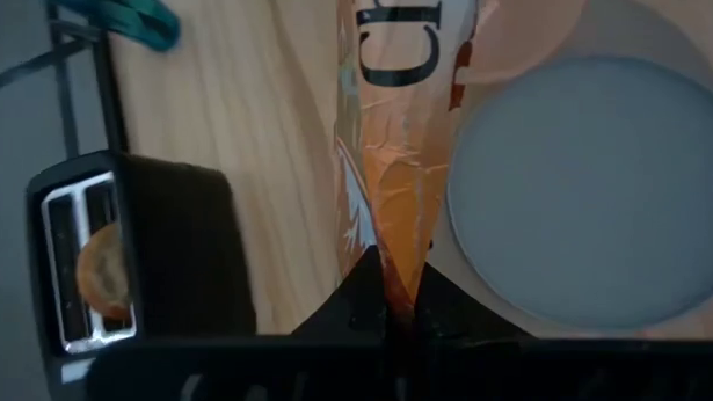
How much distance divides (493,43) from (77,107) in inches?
21.97

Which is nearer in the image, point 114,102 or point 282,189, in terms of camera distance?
point 282,189

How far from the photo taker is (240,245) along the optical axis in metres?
0.45

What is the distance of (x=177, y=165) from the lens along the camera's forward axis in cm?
40.2

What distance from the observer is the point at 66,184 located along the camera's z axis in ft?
1.10

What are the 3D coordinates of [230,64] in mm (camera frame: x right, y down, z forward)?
(-165, -177, 488)

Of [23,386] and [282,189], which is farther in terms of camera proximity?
[23,386]

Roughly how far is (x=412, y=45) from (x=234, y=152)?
1.425 feet

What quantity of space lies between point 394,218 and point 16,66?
0.74m

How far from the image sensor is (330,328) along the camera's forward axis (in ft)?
0.20

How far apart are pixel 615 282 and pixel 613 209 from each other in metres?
0.07

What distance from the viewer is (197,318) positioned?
35.1 centimetres

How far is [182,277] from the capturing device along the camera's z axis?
347mm

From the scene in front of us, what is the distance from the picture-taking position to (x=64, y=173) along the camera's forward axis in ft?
1.10

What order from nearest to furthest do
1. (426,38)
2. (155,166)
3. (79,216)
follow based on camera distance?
(426,38), (79,216), (155,166)

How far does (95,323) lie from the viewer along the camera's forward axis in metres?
0.32

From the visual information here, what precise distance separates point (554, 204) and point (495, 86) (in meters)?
0.14

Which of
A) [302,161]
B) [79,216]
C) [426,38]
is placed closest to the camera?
[426,38]

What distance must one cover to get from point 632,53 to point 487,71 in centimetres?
13.9

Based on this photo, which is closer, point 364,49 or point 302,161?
point 364,49

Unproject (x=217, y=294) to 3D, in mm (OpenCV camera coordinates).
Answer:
(-143, 97, 386)

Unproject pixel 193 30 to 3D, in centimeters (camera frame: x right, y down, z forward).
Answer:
(-22.2, -23.0, 50.7)

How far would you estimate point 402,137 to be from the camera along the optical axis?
7.6 cm
